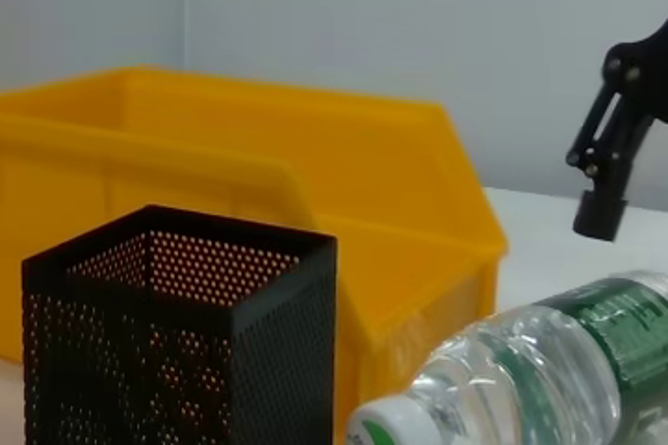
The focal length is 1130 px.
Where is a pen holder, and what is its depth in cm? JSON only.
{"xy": [179, 327], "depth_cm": 30.2}
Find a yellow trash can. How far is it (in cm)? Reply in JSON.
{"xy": [67, 156], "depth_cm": 46.0}
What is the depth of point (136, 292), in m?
0.309
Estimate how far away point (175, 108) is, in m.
0.576
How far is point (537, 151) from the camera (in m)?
0.829
